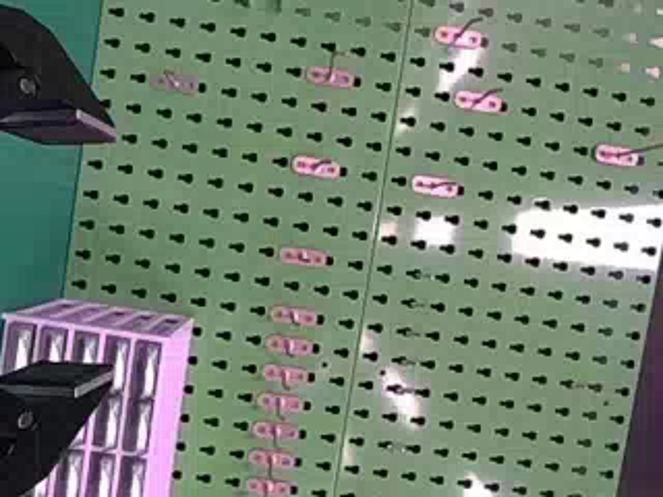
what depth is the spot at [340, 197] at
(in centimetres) 74.4 cm
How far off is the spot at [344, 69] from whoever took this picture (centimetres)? 73.7 cm
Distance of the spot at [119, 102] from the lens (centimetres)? 70.9 cm
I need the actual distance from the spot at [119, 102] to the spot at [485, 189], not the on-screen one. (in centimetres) 62.2 cm
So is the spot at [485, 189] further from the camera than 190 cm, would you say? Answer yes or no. No
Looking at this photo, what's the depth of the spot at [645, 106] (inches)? 30.8 in
